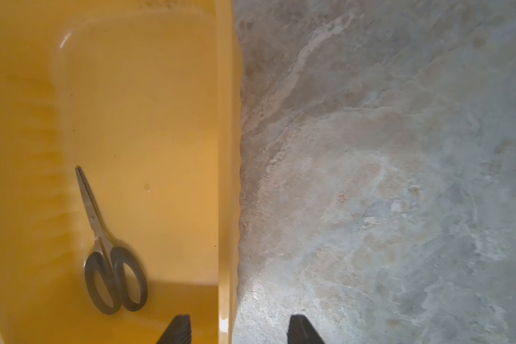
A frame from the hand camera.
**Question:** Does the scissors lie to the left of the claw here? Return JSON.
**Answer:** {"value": true}

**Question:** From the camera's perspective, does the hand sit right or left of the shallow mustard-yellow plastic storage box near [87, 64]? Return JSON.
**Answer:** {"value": "right"}

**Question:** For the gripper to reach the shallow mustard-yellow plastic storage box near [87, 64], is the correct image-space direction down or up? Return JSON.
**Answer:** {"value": "up"}

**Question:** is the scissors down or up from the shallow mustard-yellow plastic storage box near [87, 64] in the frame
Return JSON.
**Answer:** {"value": "down"}

